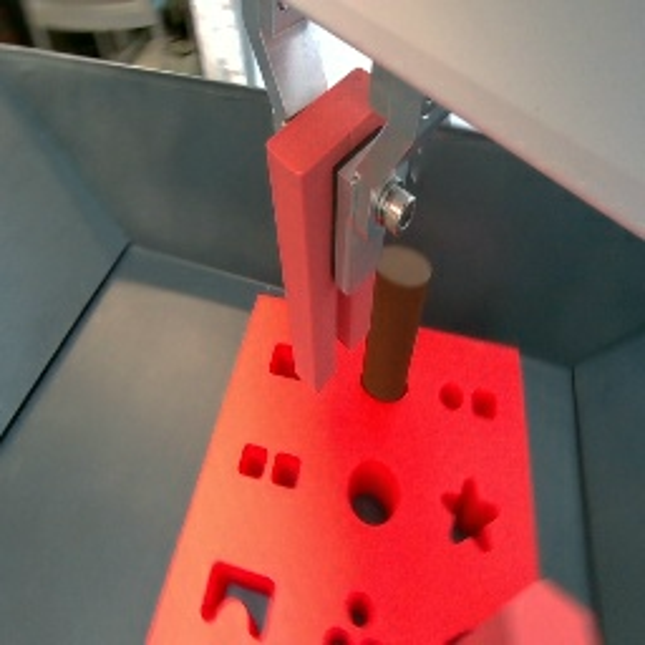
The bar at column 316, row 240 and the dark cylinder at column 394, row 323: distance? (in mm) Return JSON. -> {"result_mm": 130}
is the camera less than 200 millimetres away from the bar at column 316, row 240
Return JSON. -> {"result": true}
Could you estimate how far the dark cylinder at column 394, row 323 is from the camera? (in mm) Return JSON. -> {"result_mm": 249}
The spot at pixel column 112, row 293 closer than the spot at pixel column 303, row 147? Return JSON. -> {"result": false}
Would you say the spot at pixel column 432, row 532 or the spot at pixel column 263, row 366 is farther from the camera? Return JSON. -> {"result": "spot at pixel column 263, row 366"}
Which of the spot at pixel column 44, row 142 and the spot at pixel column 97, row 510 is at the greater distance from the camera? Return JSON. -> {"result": "spot at pixel column 44, row 142"}
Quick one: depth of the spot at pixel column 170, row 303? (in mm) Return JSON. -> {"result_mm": 421}
